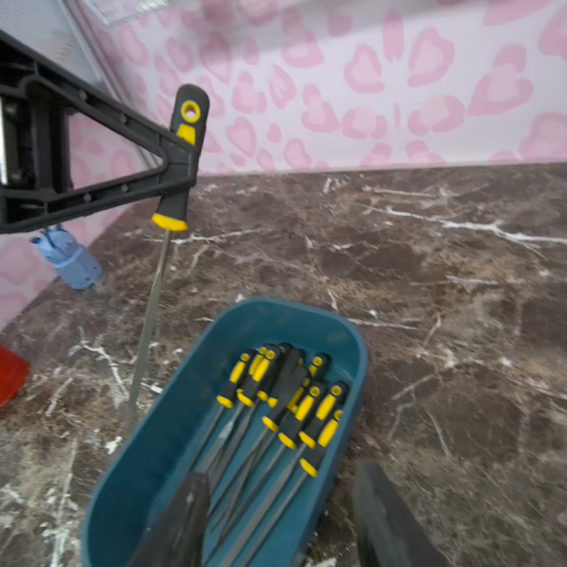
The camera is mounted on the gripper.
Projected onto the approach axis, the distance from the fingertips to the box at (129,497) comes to 4.8 inches.
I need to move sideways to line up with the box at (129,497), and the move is 4.8 inches to the left.
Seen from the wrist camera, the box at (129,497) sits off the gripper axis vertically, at 7.1 inches down.
